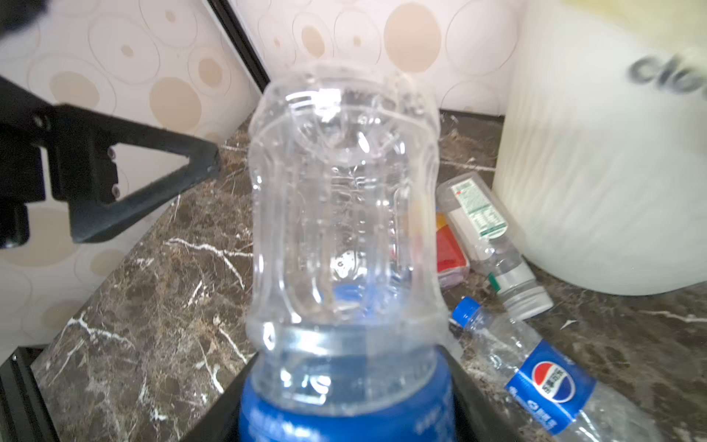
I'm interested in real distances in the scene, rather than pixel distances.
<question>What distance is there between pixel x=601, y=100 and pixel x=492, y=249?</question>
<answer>15.8cm</answer>
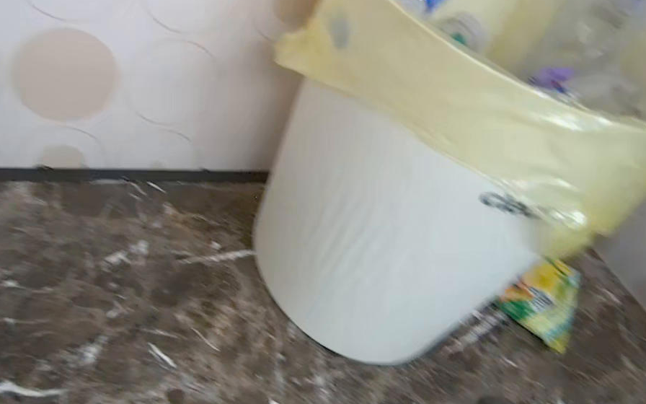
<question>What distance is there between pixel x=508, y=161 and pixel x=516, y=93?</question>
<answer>4.2cm</answer>
